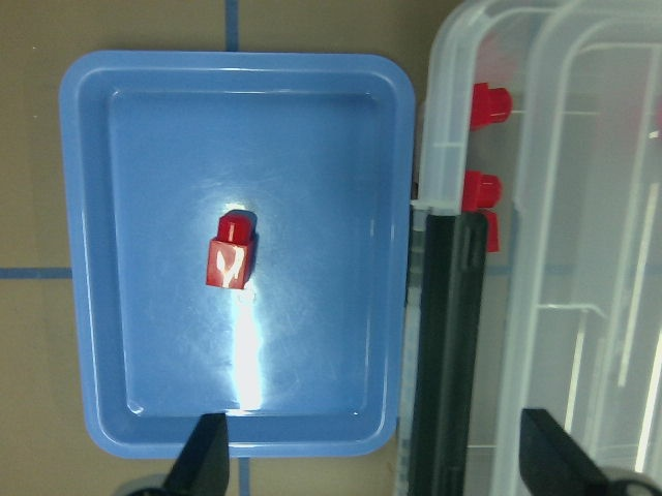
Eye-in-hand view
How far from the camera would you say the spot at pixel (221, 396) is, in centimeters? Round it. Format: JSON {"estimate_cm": 43}
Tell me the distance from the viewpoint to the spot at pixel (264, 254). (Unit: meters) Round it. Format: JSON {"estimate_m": 0.41}
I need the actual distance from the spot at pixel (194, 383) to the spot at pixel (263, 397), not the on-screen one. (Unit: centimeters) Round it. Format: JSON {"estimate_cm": 6}
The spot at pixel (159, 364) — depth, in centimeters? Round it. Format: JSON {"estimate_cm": 42}
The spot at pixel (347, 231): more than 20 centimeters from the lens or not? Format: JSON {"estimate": true}
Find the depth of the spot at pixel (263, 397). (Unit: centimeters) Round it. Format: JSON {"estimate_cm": 43}
